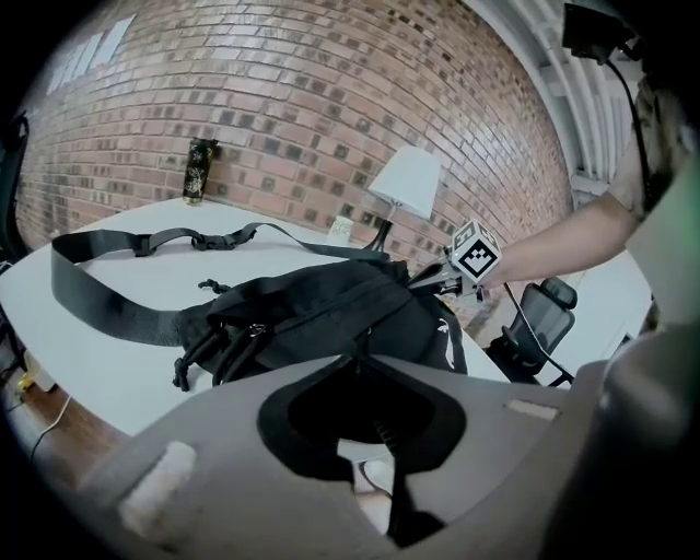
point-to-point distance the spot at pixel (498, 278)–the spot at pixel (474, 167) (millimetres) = 686
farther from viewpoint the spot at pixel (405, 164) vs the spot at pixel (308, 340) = spot at pixel (405, 164)
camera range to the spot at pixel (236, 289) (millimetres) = 126
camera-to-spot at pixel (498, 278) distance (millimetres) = 243
